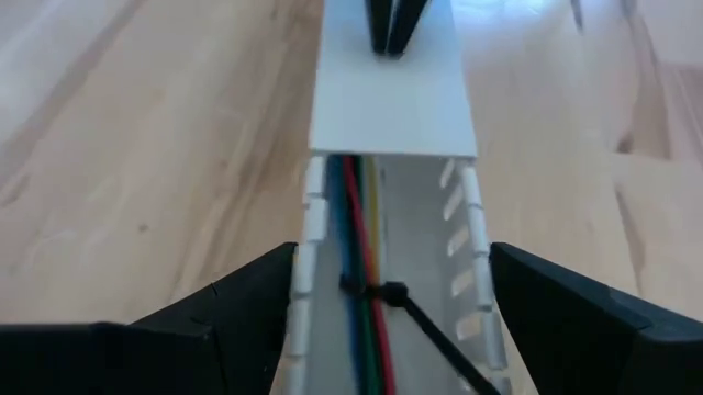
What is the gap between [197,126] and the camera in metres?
0.169

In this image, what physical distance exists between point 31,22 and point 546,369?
28.8 centimetres

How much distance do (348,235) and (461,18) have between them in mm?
163

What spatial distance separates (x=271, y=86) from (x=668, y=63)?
0.229m

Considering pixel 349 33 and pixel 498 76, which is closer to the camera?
pixel 349 33

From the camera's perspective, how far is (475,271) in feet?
0.339

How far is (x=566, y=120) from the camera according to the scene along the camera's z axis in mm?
181

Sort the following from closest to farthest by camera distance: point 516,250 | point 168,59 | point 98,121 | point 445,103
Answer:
point 516,250 < point 445,103 < point 98,121 < point 168,59

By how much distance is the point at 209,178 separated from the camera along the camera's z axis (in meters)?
0.155

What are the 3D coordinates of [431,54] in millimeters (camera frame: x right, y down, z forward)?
(27, -52, 126)

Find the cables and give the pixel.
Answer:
[360, 273]

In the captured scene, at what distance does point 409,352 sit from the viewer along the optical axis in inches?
4.90

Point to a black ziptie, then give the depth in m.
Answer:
[380,293], 0.133 m

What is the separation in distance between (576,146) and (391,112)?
0.373 feet

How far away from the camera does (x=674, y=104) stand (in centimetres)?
19.0

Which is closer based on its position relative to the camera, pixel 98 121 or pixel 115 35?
pixel 98 121

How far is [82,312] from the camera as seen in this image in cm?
12.6

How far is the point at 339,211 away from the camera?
147 millimetres

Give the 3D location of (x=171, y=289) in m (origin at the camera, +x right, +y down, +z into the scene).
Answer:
(-0.068, 0.033, 0.131)
